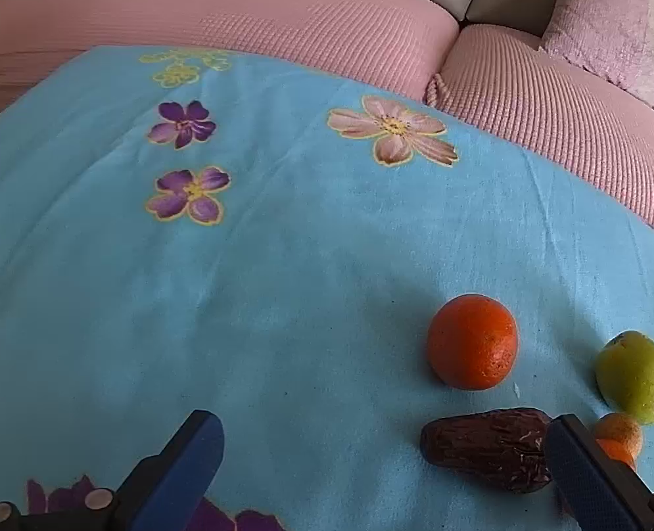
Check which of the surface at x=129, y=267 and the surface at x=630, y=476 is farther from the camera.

the surface at x=129, y=267

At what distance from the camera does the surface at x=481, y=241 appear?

about 0.210 meters

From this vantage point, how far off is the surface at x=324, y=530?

about 0.114 meters

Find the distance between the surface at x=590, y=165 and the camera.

about 0.326 meters

